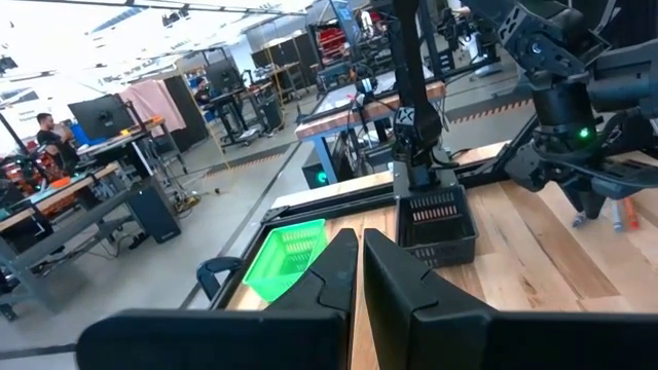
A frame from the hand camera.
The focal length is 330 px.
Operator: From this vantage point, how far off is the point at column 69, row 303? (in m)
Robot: 2.829
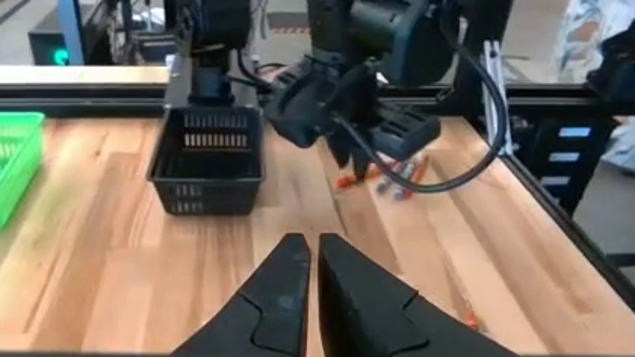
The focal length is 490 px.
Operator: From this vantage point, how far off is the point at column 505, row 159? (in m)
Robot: 0.635
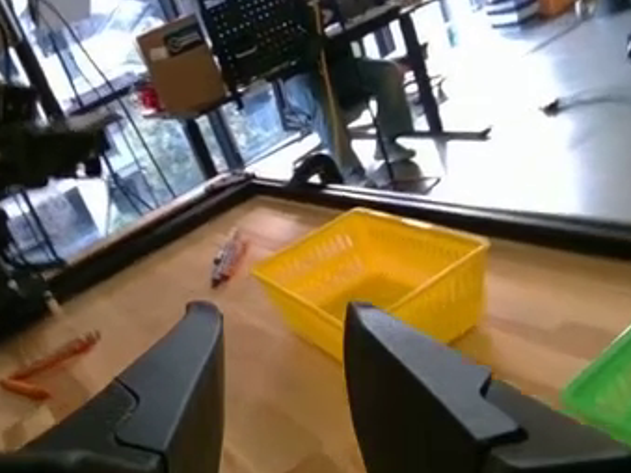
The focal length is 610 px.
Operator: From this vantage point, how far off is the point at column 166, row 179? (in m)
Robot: 3.447
